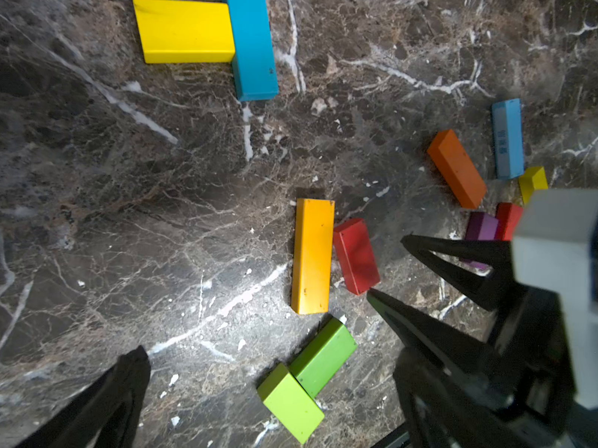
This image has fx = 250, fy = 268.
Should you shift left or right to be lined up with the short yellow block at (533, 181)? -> From what I can see, right.
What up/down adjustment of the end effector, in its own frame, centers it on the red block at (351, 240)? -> The TCP, moving up or down in the end effector's frame to center on the red block at (351, 240), needs to go 2.9 centimetres down.
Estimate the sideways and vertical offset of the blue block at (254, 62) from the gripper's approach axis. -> Move the gripper 0.9 centimetres to the left and 9.9 centimetres up.
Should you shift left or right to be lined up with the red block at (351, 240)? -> From what I can see, right.
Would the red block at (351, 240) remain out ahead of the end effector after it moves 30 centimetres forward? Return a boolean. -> false
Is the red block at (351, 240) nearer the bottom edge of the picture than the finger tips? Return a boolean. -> False.
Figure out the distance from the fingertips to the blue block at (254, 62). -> I'd put it at 17.7 centimetres.
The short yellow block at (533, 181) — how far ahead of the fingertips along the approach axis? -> Close to 24.5 centimetres.
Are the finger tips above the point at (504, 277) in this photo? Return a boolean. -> False.
